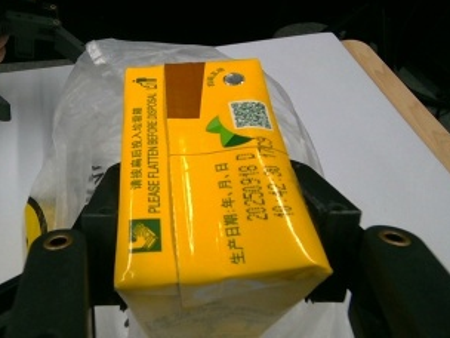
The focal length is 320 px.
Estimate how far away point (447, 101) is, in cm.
132.3
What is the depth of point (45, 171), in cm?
30.2
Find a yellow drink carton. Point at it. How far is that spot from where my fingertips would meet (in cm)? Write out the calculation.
Where the fingertips would meet: at (205, 179), depth: about 11.2 cm
Yellow drink carton: at (221, 258), depth: about 6.4 cm
Ahead = object depth - fingertip depth = 6.4 - 11.2 = -4.8 cm
Right of the fingertips: about -0.1 cm
Down from the fingertips: about 1.3 cm
Distance = sqrt(ahead^2 + right^2 + down^2) = sqrt((-4.8)^2 + (-0.1)^2 + 1.3^2) = 5.0 cm
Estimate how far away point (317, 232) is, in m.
0.075
